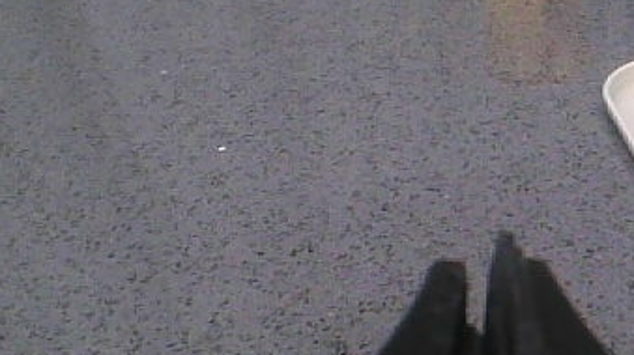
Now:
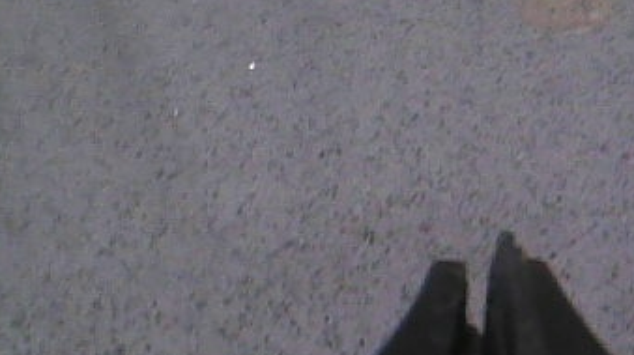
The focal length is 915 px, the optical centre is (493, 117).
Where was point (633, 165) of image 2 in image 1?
[597, 263]
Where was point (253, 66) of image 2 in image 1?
[223, 149]
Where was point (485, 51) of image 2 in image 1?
[452, 131]
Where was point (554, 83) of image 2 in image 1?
[520, 168]
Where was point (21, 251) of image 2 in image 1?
out of view
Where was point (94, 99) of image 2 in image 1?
[64, 190]
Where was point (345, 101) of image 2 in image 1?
[315, 191]
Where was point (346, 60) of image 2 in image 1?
[316, 143]
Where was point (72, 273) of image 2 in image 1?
out of view
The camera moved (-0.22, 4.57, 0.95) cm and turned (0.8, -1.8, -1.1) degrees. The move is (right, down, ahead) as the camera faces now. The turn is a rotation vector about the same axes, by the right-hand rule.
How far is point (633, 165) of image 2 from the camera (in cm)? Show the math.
Same point in image 1: (597, 263)
Lens distortion: small
Without the rotation = (597, 263) rotated by (-0.8, 1.8, 1.1) degrees = (624, 279)
Disparity in y = 279 − 165 = 114 px
Pixels from centre = 279 − 117 = 162 px
Depth = (focal length × move down − pixels from centre × move ahead) / disparity = (915 × 4.57 − 162 × 0.95) / 114 = (4181.55 − 153.9) / 114 = 4027.65 / 114 = 35.3 cm
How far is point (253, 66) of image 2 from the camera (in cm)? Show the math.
Same point in image 1: (223, 149)
Lens distortion: small
Without the rotation = (223, 149) rotated by (-0.8, 1.8, 1.1) degrees = (253, 157)
Disparity in y = 157 − 66 = 91 px
Pixels from centre = 157 − 117 = 40 px
Depth = (focal length × move down − pixels from centre × move ahead) / disparity = (915 × 4.57 − 40 × 0.95) / 91 = (4181.55 − 38) / 91 = 4143.55 / 91 = 45.5 cm
